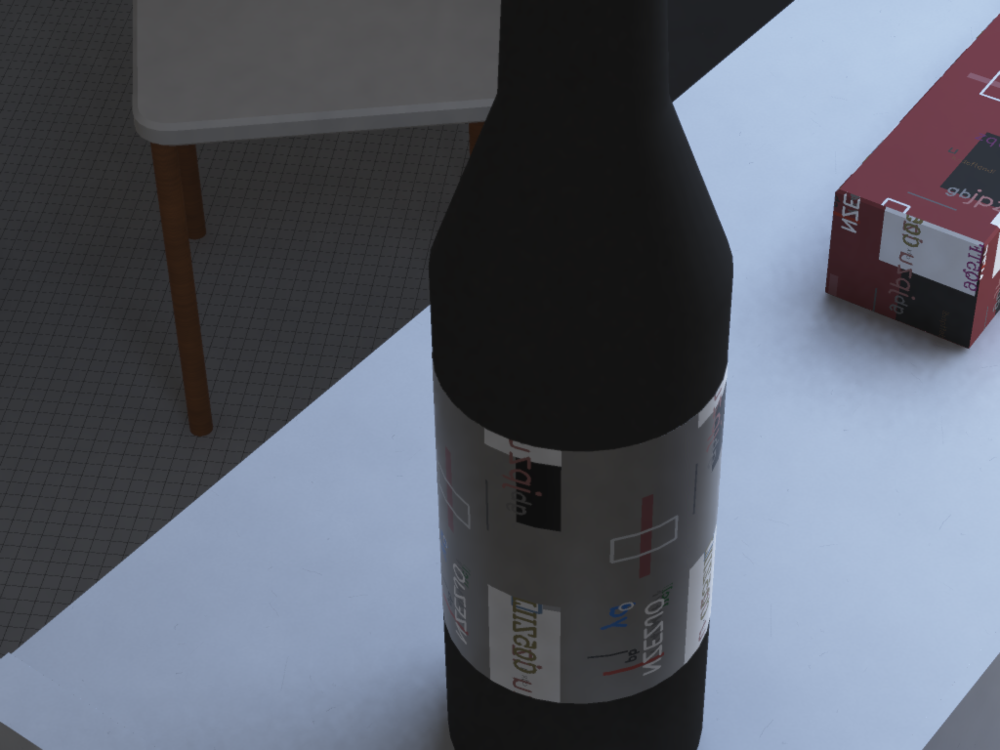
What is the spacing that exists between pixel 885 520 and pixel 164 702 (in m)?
0.187

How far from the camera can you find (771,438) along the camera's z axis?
2.064ft

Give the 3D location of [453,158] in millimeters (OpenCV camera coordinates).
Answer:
(-64, -296, 3253)

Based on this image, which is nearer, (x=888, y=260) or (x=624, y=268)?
(x=624, y=268)

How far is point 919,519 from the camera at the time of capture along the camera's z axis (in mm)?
606

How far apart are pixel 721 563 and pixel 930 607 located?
53mm

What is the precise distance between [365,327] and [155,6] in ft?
1.673

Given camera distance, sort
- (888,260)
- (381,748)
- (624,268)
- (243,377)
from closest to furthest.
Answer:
1. (624,268)
2. (381,748)
3. (888,260)
4. (243,377)

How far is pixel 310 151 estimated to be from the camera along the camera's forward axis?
128.70 inches

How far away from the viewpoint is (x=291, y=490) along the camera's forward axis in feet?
2.024

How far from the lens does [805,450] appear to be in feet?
2.052

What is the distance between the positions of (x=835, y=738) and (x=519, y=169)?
0.186m

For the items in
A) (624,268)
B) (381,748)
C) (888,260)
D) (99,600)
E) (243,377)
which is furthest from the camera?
(243,377)

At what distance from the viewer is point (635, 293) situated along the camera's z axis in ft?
1.448

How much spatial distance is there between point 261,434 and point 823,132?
84.98 inches

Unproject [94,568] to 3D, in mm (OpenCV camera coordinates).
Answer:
(-459, 219, 2687)

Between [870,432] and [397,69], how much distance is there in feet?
6.630

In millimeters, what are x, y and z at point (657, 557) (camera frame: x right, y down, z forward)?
(32, 37, 486)

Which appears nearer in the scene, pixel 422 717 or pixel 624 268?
pixel 624 268

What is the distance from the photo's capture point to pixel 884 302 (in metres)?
0.661

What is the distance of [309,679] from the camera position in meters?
0.569

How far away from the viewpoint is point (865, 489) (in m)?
0.614

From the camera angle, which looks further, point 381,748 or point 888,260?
point 888,260
